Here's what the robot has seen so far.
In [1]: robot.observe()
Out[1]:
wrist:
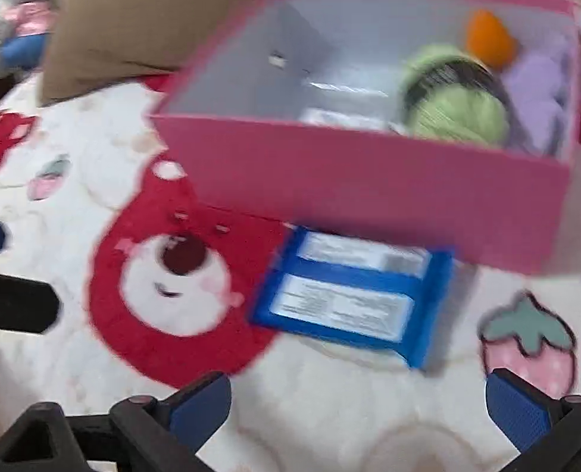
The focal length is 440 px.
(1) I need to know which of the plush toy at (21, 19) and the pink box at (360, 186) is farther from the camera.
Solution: The plush toy
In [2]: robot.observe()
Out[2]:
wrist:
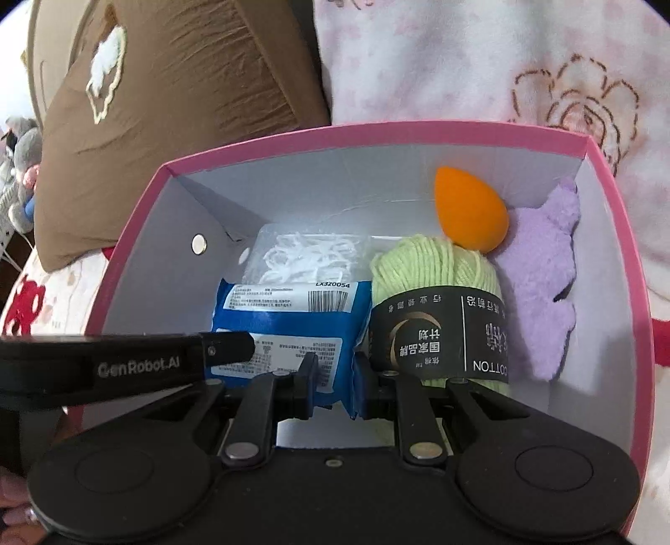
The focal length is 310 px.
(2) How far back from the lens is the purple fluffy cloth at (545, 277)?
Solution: ~14.4 cm
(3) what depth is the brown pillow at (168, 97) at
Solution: ~20.3 cm
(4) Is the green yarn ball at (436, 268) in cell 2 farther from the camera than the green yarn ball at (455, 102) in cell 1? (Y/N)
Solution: N
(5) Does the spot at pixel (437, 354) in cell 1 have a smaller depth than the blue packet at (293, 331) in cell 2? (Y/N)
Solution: N
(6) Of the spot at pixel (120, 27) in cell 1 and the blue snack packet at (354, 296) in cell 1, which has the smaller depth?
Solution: The blue snack packet at (354, 296) in cell 1
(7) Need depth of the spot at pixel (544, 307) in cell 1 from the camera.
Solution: ~24.0 cm
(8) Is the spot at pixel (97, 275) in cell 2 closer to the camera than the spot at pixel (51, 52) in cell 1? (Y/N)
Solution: Y
